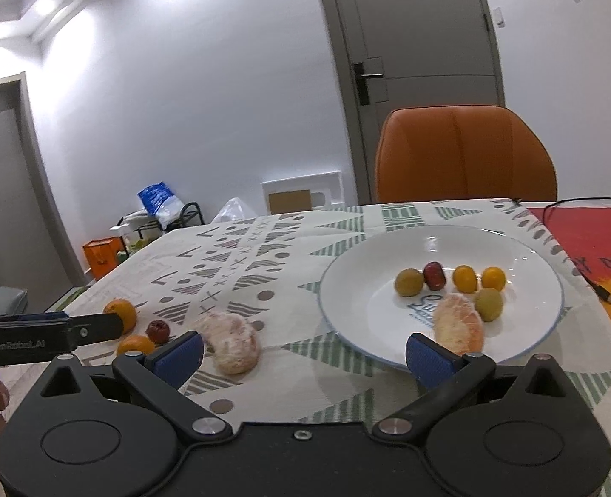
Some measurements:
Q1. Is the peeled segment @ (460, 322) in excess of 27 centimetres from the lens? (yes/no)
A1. No

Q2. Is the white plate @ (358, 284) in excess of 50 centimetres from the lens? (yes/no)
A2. No

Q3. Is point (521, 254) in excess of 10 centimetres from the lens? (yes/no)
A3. Yes

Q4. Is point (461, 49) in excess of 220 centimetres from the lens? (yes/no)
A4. No

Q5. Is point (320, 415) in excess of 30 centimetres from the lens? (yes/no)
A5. No

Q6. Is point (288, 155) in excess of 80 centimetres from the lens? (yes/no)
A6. Yes

